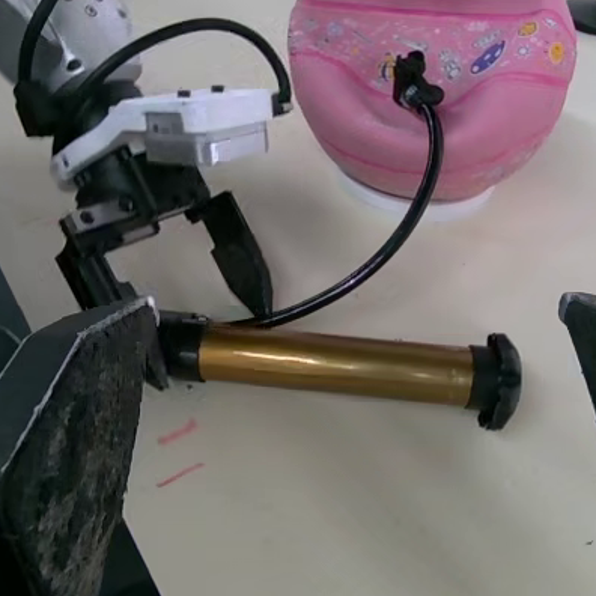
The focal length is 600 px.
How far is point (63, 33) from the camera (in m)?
0.265
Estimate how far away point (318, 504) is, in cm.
25.2
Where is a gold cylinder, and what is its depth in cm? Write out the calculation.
Position in the image: (288, 360)
Endpoints: (201, 350), (472, 378)
Span in the image = √((472 − 201)² + (378 − 350)²) = 272 px
True span ≈ 12.7 cm
Depth = focal length × true span ÷ span in the image = 600 × 12.7 ÷ 272 = 28.0 cm
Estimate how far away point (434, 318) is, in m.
0.328
